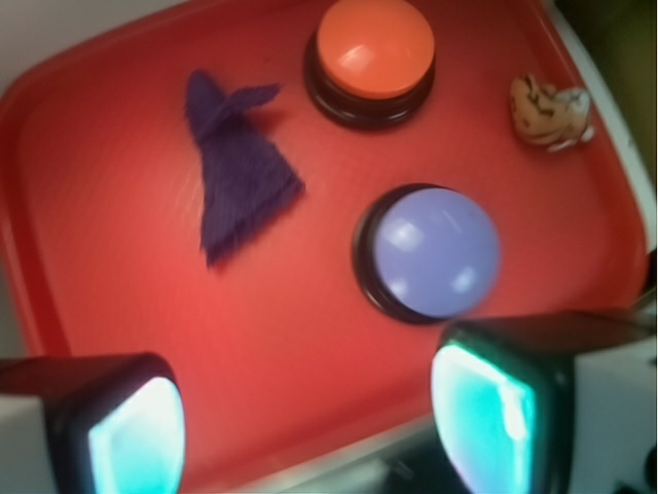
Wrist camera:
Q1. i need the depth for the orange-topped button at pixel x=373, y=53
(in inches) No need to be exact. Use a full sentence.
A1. The estimated depth of the orange-topped button at pixel x=373, y=53 from the camera is 7 in.

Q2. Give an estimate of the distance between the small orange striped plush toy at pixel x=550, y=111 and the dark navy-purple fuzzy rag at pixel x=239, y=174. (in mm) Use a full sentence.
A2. The 3D distance between the small orange striped plush toy at pixel x=550, y=111 and the dark navy-purple fuzzy rag at pixel x=239, y=174 comes to 199 mm.

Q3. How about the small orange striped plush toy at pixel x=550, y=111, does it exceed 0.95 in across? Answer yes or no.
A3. Yes.

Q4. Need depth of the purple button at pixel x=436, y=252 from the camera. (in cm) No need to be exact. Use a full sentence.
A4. The camera sees the purple button at pixel x=436, y=252 at a depth of 19 cm.

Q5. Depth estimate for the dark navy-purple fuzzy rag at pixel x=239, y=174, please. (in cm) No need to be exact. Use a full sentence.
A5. The z-distance from the camera to the dark navy-purple fuzzy rag at pixel x=239, y=174 is 21 cm.

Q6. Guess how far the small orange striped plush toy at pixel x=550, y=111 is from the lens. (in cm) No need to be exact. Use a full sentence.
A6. In camera coordinates, the small orange striped plush toy at pixel x=550, y=111 has a depth of 20 cm.

